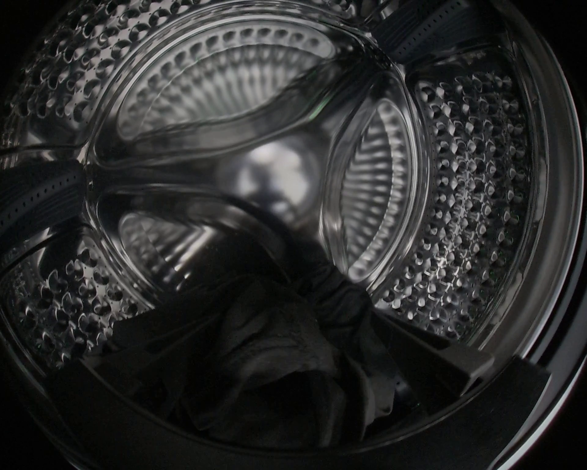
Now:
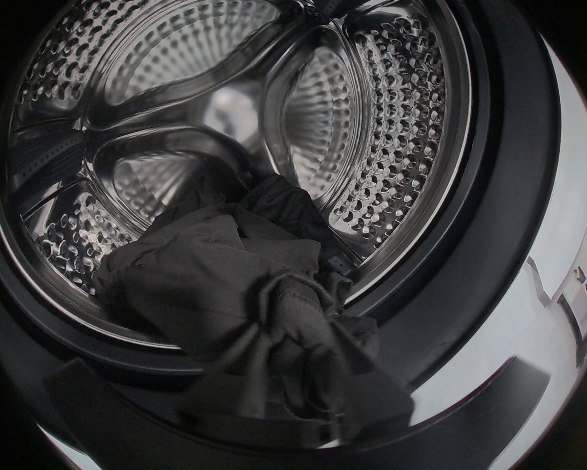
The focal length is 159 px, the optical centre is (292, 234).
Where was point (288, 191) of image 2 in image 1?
[343, 289]
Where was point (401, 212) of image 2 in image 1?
[465, 311]
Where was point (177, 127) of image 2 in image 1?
[203, 190]
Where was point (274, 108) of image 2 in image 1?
[334, 178]
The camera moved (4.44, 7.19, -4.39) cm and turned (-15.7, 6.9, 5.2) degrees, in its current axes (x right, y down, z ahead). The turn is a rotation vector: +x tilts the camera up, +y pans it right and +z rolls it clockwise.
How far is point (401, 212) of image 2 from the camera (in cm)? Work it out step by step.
In image 1: (465, 311)
Lens distortion: too large to triangulate
Estimated depth ≈ 21.3 cm
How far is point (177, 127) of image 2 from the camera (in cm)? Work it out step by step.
In image 1: (203, 190)
Lens distortion: too large to triangulate
Estimated depth ≈ 15.4 cm
